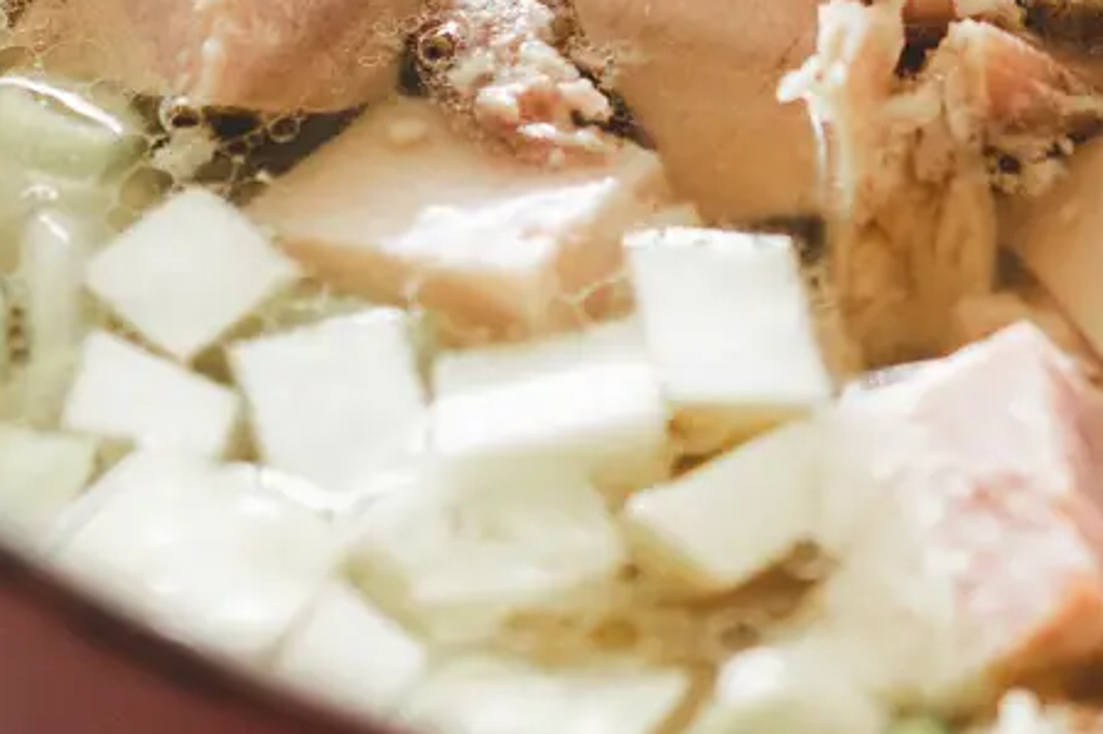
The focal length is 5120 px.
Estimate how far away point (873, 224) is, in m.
0.359
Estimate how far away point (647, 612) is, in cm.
34.1
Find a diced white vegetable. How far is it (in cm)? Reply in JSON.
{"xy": [549, 715], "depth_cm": 33.1}
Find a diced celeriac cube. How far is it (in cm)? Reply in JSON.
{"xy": [200, 551], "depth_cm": 33.7}
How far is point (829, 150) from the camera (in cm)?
36.1
